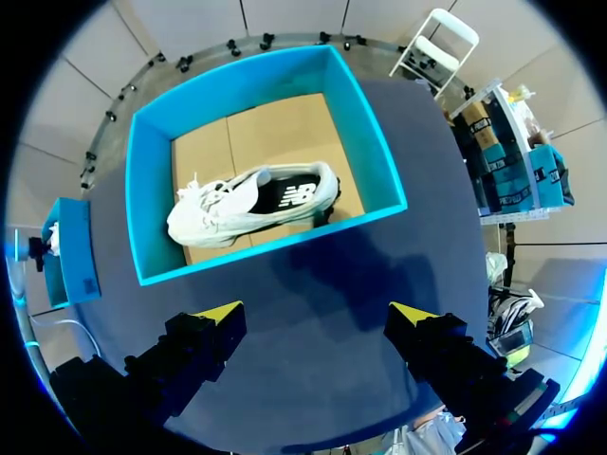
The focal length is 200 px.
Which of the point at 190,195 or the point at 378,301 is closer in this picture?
the point at 190,195

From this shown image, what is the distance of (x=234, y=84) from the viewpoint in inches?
10.07

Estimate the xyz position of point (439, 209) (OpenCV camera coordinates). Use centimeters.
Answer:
(26.5, -5.0, 37.4)

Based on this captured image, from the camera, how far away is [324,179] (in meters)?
0.23

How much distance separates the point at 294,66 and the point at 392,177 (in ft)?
0.85

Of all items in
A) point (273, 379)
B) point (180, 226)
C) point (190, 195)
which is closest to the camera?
point (190, 195)

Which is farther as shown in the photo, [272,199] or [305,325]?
[305,325]

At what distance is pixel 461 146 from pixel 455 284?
1106 mm

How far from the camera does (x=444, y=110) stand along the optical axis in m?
0.99

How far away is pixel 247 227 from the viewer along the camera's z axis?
0.839 ft

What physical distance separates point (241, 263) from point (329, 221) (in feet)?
0.58

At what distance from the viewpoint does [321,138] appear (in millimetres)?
353

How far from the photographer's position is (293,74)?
278mm

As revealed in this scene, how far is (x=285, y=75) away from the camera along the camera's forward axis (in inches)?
10.83

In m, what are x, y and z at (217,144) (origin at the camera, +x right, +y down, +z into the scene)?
(-0.199, -0.177, 0.335)

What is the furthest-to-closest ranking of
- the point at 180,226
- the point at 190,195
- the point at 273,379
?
the point at 273,379
the point at 180,226
the point at 190,195

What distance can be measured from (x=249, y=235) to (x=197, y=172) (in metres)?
0.17

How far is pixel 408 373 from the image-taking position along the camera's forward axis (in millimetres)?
360

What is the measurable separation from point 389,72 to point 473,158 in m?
1.03

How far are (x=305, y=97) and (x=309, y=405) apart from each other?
0.69m

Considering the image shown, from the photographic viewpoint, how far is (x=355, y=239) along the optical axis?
35.6 cm

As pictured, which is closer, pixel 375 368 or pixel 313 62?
pixel 313 62

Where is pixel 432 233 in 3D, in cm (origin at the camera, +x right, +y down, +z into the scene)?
(24.0, 0.1, 37.0)
